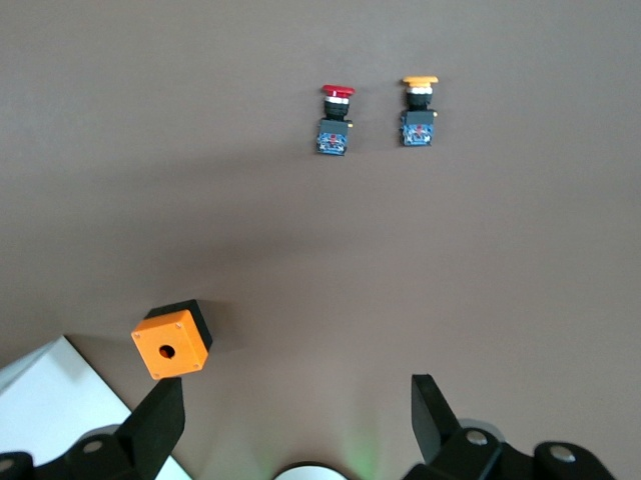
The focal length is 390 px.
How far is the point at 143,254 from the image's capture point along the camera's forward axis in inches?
20.88

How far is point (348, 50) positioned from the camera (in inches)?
17.53

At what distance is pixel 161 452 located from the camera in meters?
0.127

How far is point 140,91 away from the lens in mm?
459

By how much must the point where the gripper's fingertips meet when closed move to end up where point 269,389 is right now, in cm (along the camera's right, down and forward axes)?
(-7.3, 17.4, 44.6)

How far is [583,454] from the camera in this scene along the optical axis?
94 millimetres

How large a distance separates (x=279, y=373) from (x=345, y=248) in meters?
0.229

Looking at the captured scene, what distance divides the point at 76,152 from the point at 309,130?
0.294 m

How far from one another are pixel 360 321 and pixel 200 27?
430 millimetres

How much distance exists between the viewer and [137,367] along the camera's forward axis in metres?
0.593

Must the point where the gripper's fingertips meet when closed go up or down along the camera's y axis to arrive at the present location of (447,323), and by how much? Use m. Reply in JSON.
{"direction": "down", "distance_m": 0.062}

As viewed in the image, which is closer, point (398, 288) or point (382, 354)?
point (398, 288)

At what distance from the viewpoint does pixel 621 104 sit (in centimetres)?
46.8

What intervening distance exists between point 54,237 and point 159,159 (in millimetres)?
189

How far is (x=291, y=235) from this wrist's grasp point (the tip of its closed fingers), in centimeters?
36.7

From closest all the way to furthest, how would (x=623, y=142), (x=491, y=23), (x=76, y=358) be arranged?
(x=491, y=23) → (x=623, y=142) → (x=76, y=358)

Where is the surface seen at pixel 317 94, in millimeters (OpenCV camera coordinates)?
(-6, -176, 462)

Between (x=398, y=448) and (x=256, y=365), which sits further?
(x=398, y=448)

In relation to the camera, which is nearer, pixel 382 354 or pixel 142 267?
pixel 142 267

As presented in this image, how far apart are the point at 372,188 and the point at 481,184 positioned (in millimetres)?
142

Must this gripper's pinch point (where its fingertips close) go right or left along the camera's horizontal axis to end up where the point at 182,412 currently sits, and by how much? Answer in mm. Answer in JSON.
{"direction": "left", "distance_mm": 46}

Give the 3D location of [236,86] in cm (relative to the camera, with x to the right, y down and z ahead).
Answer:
(-10.2, -18.4, 45.8)

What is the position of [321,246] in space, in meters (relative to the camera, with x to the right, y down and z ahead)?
(-0.002, 0.007, 0.529)

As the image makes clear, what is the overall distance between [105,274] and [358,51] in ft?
1.463

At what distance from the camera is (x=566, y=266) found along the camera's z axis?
54.2 cm

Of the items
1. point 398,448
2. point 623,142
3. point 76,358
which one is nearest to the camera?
point 623,142

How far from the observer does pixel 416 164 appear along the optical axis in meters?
0.492
